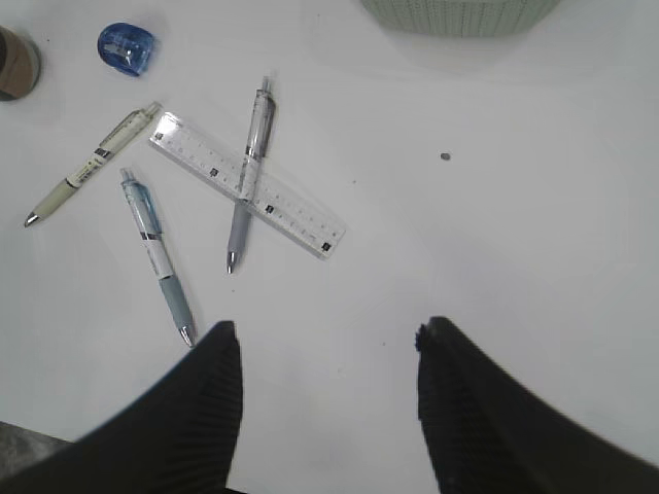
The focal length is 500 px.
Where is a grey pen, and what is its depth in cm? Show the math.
Pixel: (264, 103)
Endpoints: (231, 273), (269, 81)
Size in pixels = √((269 − 231)² + (273 − 81)²) = 196 px
Real size ≈ 14.8 cm
Distance = focal length × real size / size in pixels = 500 × 14.8 / 196 = 37.8 cm
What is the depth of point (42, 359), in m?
0.414
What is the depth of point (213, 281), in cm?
38.5
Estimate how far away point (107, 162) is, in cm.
41.0
